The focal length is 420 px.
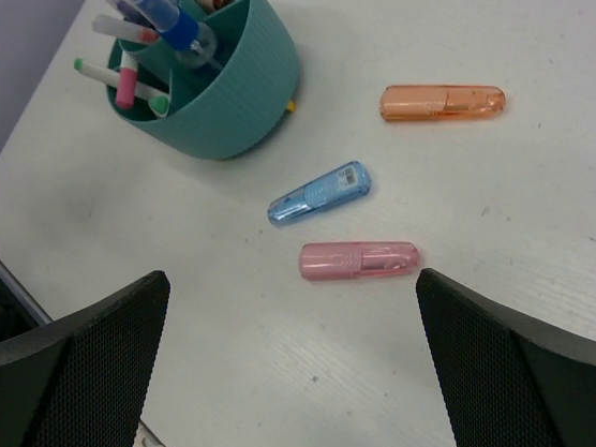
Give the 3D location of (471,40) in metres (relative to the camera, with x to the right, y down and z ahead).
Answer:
(0.128, -0.136, 0.310)

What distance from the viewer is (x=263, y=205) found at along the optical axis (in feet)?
1.167

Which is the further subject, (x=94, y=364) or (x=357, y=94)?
(x=357, y=94)

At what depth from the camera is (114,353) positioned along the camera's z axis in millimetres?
105

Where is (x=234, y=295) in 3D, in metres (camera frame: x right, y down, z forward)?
(-0.052, 0.058, 0.344)

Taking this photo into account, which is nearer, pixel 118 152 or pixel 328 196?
pixel 328 196

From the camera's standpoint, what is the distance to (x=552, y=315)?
23.8 cm

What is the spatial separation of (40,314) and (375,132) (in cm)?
39.9

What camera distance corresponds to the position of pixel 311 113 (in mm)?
359

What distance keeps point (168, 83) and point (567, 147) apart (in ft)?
0.935

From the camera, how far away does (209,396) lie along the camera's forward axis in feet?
1.075

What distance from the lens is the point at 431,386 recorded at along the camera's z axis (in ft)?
0.843

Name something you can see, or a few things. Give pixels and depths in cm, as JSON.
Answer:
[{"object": "pink marker", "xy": [359, 259], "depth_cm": 28.8}, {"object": "light-blue marker", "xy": [321, 193], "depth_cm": 31.7}, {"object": "orange marker", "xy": [442, 102], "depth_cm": 29.2}]

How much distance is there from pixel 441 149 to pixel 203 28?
0.182m

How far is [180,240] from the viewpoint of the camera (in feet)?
1.274

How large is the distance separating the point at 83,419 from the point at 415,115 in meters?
0.278

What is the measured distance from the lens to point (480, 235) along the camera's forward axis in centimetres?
26.8

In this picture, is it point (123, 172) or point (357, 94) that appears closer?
point (357, 94)
